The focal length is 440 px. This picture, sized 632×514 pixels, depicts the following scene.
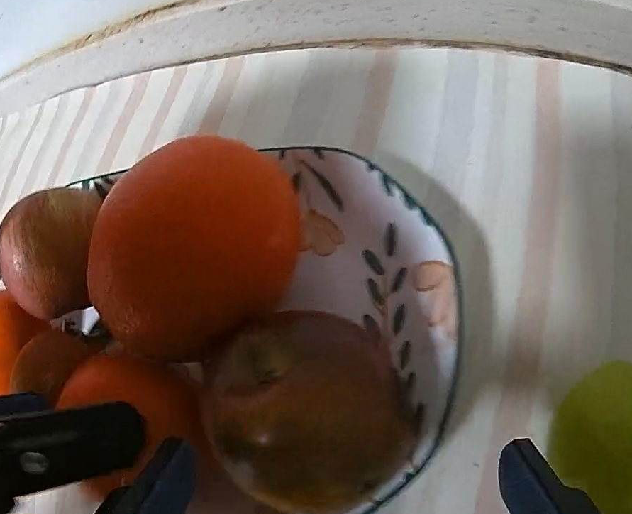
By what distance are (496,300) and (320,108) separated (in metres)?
0.129

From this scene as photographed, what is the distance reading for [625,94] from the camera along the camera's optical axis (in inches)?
6.66

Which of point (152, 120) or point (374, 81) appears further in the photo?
point (152, 120)

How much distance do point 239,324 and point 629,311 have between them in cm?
14.8

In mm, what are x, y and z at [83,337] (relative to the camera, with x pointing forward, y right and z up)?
(183, -109, -34)

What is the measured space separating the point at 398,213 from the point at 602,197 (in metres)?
0.092

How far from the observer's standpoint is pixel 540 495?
0.248 ft

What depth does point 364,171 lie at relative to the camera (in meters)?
0.167

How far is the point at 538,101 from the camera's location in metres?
0.183

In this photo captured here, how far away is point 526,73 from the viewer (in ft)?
0.622

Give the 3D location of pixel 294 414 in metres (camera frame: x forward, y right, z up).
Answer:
(0.108, -0.006, -0.040)

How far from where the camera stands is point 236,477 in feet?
0.373

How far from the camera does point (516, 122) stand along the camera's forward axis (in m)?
0.183

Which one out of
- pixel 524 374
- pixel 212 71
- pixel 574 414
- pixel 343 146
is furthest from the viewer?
pixel 212 71

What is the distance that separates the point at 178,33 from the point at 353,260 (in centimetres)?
19.2

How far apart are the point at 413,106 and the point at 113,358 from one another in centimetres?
17.1

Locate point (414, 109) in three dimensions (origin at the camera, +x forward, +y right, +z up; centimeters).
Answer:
(20.2, 4.6, 7.3)

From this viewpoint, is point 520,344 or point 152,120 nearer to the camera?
point 520,344

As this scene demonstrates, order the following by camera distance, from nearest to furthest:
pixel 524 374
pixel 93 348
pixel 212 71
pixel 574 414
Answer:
pixel 574 414, pixel 524 374, pixel 93 348, pixel 212 71

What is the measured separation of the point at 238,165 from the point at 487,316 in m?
0.107

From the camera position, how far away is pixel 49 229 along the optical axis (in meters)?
0.174

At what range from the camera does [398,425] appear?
0.381 feet

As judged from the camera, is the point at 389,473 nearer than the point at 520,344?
Yes
